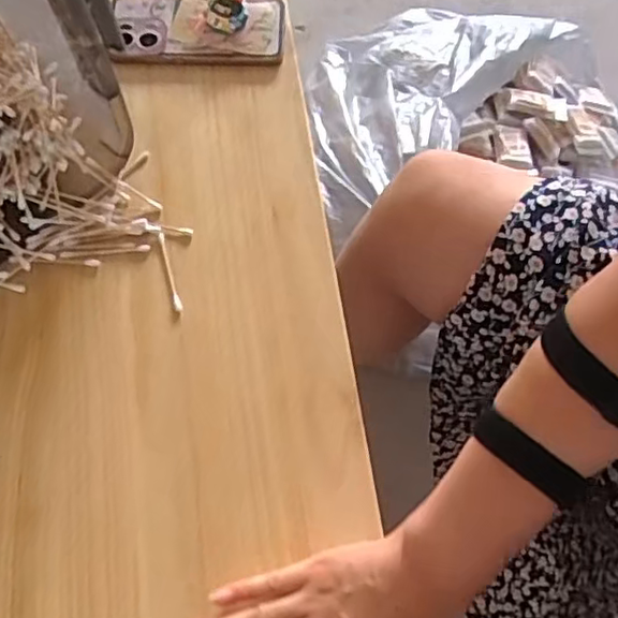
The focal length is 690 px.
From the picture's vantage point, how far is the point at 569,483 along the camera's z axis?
37.7 centimetres

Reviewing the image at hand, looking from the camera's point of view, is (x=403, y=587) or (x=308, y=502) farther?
(x=308, y=502)

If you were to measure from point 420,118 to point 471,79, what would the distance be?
0.305 feet

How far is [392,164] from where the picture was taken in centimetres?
100.7

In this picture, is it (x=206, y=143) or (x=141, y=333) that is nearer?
(x=141, y=333)

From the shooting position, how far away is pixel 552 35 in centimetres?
116.1

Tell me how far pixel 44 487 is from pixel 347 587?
0.225 meters

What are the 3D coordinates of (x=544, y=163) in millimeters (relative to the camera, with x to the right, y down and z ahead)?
(374, -230, 1077)

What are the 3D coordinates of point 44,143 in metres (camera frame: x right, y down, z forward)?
(-0.208, -0.131, 0.552)

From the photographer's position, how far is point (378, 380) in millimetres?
1010

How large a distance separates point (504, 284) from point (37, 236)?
0.372 metres

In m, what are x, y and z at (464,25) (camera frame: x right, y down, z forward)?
(0.259, -0.471, 1.140)

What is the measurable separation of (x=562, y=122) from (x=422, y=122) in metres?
0.228

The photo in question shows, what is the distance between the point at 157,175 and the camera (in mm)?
597

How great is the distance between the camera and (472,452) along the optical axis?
395mm

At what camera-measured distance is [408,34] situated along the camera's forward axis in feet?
3.847

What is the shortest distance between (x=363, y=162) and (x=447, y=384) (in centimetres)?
47.7

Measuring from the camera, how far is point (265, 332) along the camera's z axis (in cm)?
53.3

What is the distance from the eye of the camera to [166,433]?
500 millimetres

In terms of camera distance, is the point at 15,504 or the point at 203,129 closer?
the point at 15,504

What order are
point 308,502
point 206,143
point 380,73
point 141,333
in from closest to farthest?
point 308,502, point 141,333, point 206,143, point 380,73

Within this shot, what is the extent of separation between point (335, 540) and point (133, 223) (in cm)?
29.8

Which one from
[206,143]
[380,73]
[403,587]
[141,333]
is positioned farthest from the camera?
[380,73]
